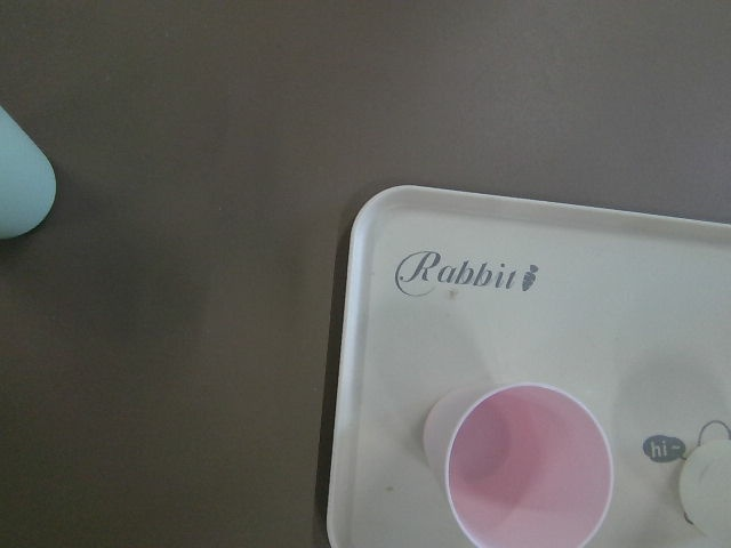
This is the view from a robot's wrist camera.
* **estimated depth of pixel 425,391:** 31.0 centimetres
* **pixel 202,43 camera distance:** 31.6 centimetres
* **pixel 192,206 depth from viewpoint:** 30.6 centimetres
